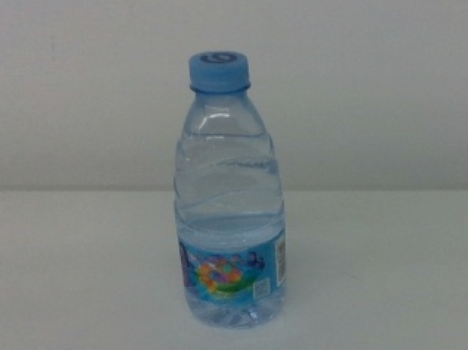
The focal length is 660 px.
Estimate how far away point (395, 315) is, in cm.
44.3
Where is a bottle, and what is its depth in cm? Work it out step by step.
Pixel: (227, 181)
Edge pixels: (222, 51), (234, 327)
Size in pixels = √((234 − 222)² + (327 − 51)²) = 276 px
Physical size ≈ 16.0 cm
Distance from the camera = focal length × physical size / size in pixels = 660 × 16.0 / 276 = 38.3 cm
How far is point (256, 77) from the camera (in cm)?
59.4
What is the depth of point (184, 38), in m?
0.578
